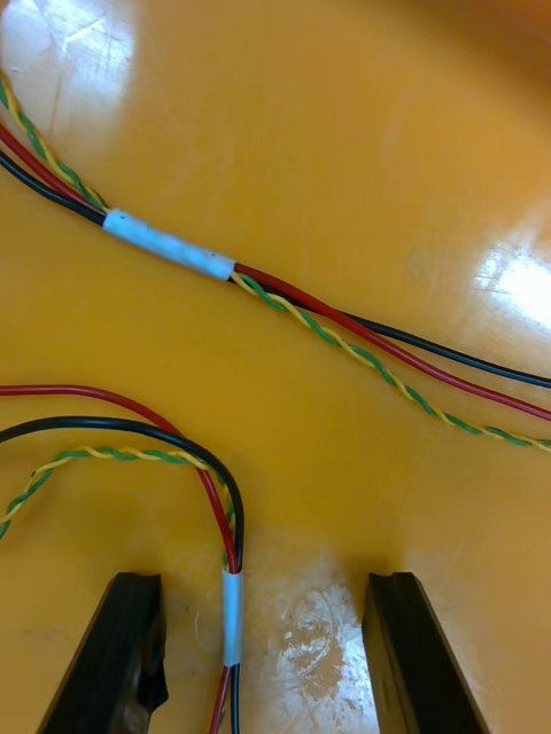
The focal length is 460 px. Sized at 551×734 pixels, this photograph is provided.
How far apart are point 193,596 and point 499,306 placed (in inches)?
3.59

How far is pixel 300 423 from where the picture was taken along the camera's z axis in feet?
0.31

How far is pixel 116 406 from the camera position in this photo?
0.301 ft

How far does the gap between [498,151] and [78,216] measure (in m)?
0.08

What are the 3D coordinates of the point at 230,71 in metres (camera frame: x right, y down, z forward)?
(-0.006, -0.052, 0.080)

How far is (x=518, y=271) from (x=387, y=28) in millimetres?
51

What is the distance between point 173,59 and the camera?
79mm

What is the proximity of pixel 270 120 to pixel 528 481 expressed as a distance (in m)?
0.09

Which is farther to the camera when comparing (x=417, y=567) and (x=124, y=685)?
(x=417, y=567)

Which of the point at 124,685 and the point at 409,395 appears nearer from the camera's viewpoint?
the point at 124,685

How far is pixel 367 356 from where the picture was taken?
0.09 m

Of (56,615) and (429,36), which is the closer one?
(429,36)

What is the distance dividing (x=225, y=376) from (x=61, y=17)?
6.9 centimetres

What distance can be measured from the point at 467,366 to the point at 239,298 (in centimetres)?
4.9

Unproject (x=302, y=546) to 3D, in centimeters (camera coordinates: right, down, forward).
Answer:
(0.8, 4.0, 10.0)

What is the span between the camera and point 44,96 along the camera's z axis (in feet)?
0.26

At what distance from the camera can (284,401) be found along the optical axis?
3.65 inches

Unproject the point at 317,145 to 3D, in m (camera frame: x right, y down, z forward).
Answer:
(0.009, -0.041, 0.083)

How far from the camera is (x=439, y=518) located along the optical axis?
10.0 cm

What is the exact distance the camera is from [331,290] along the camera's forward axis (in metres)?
0.09

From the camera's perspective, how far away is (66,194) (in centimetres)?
8.2
